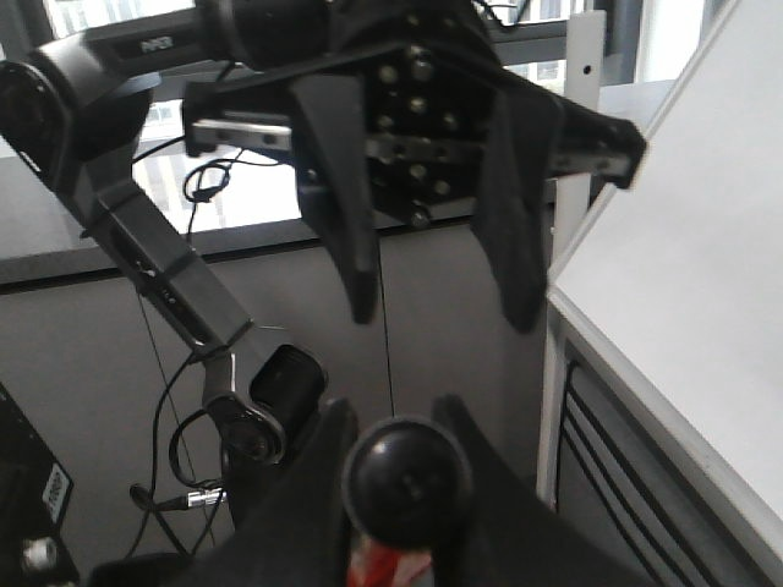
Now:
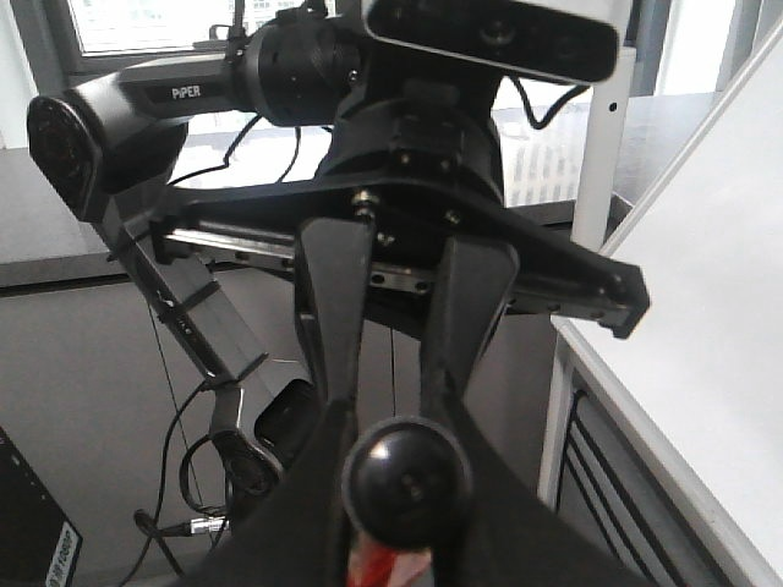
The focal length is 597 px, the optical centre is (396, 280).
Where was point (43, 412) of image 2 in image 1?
[36, 414]
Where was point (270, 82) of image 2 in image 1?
[245, 22]
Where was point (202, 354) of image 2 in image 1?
[188, 323]
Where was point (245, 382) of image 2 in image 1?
[235, 347]
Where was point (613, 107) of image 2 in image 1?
[587, 69]
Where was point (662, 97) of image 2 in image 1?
[642, 84]
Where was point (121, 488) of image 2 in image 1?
[118, 490]
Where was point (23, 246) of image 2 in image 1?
[12, 245]
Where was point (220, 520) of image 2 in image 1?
[217, 492]
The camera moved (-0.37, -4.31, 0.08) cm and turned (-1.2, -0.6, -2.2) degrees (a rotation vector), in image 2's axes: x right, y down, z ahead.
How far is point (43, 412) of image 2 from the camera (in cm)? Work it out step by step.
Match in image 1: (36, 414)
Lens distortion: small
With the camera's turn undone = (36, 414) rotated by (1.2, 0.6, 2.2) degrees = (41, 387)
Shift in y = 387 − 412 = -25 px
Pixels from centre = 387 − 280 = 107 px
Depth = (focal length × move down − pixels from centre × move ahead) / shift = (597 × (-4.31) − 107 × 0.08) / (-25) = (-2573.07 − 8.56) / (-25) = -2581.63 / (-25) = 103.3 cm
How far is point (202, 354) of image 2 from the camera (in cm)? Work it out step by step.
Match in image 1: (188, 323)
Lens distortion: small
With the camera's turn undone = (188, 323) rotated by (1.2, 0.6, 2.2) degrees = (194, 302)
Shift in y = 302 − 354 = -52 px
Pixels from centre = 302 − 280 = 22 px
Depth = (focal length × move down − pixels from centre × move ahead) / shift = (597 × (-4.31) − 22 × 0.08) / (-52) = (-2573.07 − 1.76) / (-52) = -2574.83 / (-52) = 49.5 cm
